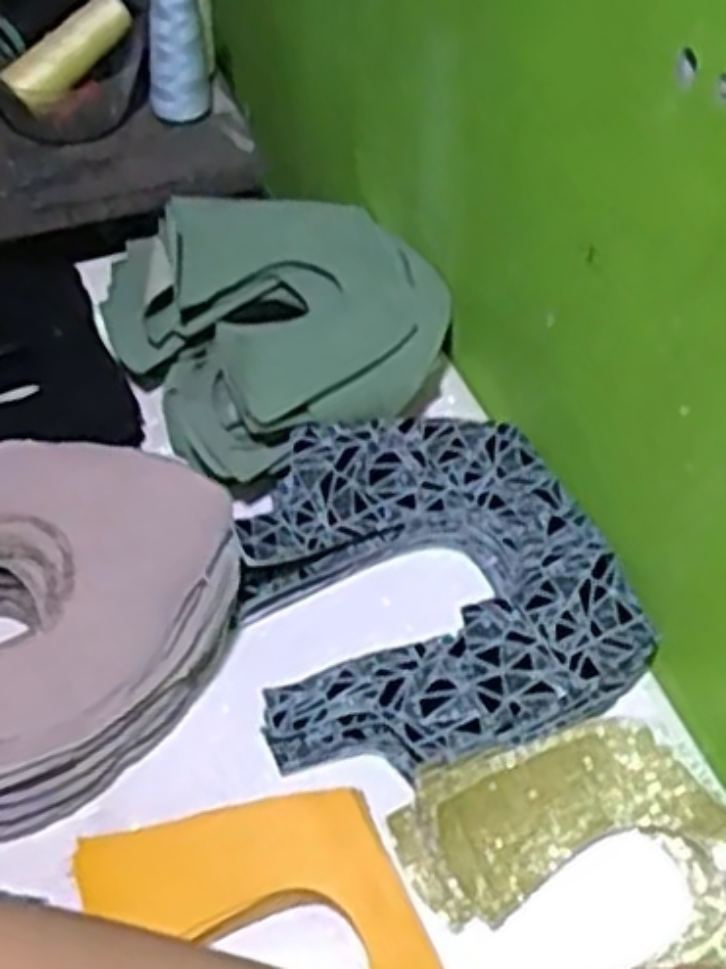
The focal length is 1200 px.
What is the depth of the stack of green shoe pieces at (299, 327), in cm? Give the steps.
Edges: (103, 321), (452, 321)
Real span: about 20.6 cm
Span in pixels = 452 - 103 = 349 px
Depth = focal length * real span / span in pixels = 1200 * 20.6 / 349 = 70.8 cm
